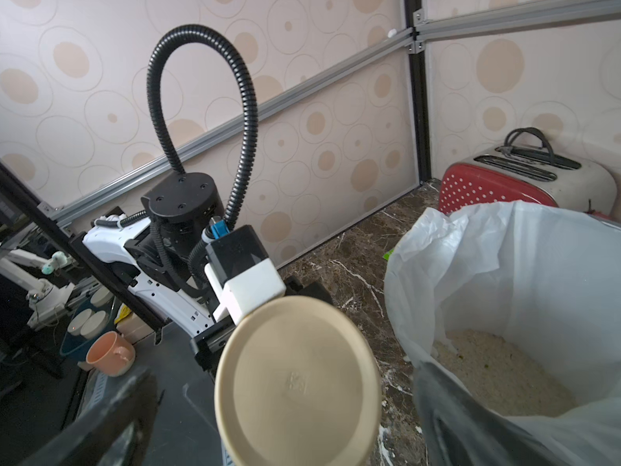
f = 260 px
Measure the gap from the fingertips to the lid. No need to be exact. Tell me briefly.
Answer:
The distance separating the lid from the fingertips is 4 cm.
